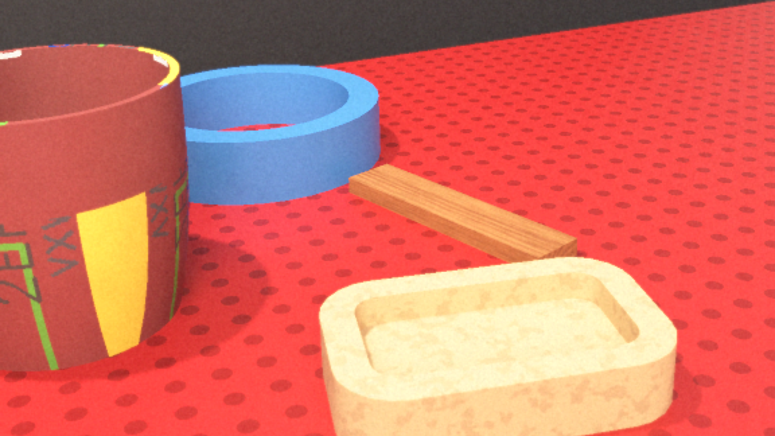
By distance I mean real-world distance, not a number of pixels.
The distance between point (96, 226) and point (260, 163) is 10.7 cm.
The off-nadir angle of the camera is 65 degrees.
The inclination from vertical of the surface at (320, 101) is 0 degrees.
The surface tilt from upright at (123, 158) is 1 degree.
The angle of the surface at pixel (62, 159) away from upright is 0 degrees.
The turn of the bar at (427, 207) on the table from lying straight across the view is 48 degrees.
